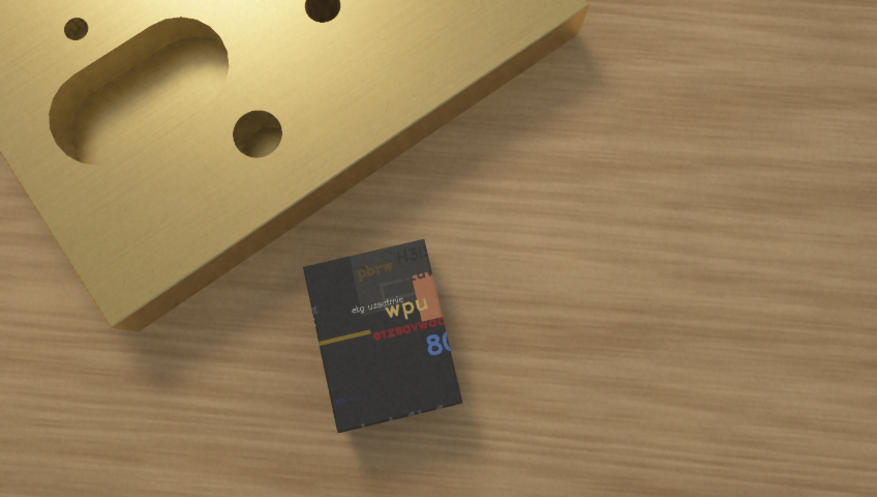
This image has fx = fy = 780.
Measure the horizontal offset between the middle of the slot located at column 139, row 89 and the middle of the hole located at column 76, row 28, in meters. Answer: About 0.033 m
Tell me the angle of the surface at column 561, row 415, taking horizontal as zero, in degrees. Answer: About 0°
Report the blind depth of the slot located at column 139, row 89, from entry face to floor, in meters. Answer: About 0.017 m
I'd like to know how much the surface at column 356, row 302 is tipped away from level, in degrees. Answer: About 0°
